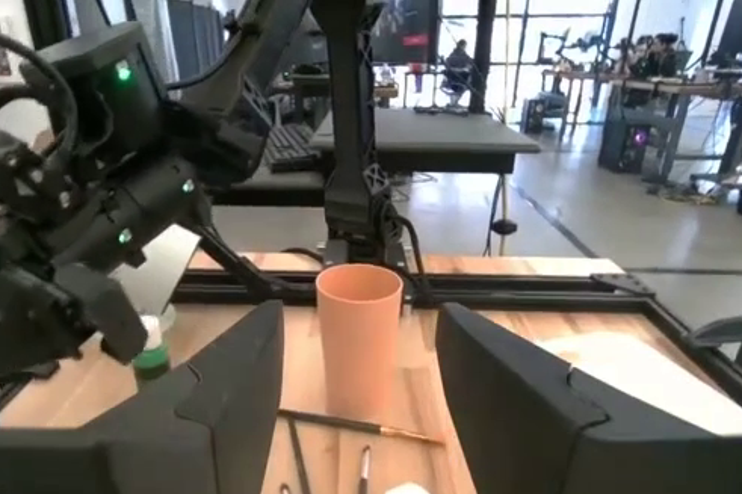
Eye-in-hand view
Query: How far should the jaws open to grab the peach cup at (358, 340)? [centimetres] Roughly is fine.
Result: In reality, the peach cup at (358, 340) is 7 centimetres wide.
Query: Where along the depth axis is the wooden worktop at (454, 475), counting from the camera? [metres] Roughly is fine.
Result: Relative to the camera, the wooden worktop at (454, 475) sits at a depth of 0.40 metres.
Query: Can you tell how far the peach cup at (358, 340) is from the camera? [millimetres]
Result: From the lens, the peach cup at (358, 340) is about 424 millimetres away.
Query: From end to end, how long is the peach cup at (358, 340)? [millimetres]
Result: The overall length of the peach cup at (358, 340) works out to 147 millimetres.
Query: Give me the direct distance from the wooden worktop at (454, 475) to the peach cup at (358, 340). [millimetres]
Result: The straight-line distance between the wooden worktop at (454, 475) and the peach cup at (358, 340) is 134 millimetres.
